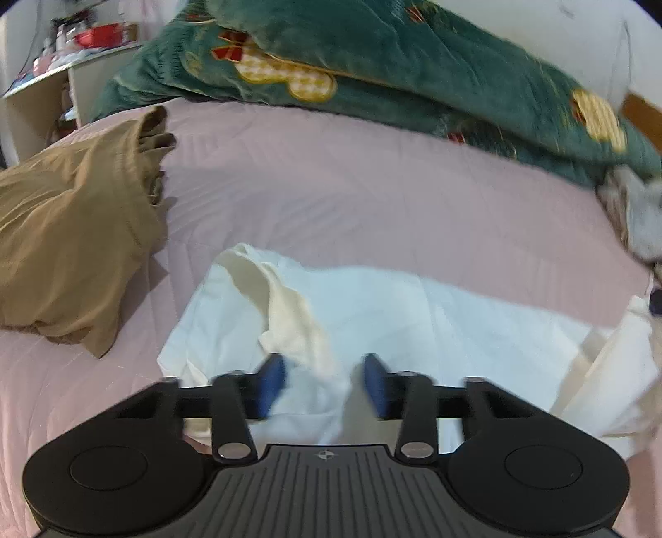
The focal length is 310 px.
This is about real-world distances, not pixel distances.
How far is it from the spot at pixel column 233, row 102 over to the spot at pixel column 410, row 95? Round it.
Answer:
36 cm
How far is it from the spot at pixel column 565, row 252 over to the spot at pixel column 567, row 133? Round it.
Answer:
42 cm
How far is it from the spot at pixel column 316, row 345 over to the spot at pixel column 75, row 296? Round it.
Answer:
15 cm
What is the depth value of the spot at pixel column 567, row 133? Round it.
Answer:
50 cm
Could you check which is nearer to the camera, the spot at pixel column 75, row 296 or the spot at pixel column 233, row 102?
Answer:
the spot at pixel column 75, row 296
